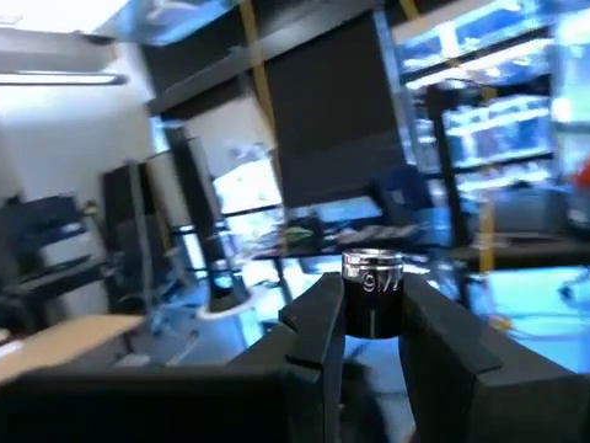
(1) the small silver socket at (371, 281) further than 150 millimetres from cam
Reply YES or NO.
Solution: NO
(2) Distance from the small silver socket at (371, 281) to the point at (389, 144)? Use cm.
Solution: about 352.7 centimetres
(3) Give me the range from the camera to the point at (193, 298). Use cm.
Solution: about 416.3 centimetres
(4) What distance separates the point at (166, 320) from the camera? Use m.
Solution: about 4.181 metres
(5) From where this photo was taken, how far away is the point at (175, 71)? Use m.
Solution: about 4.547 metres
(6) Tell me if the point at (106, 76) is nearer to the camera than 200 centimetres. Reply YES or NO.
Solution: NO
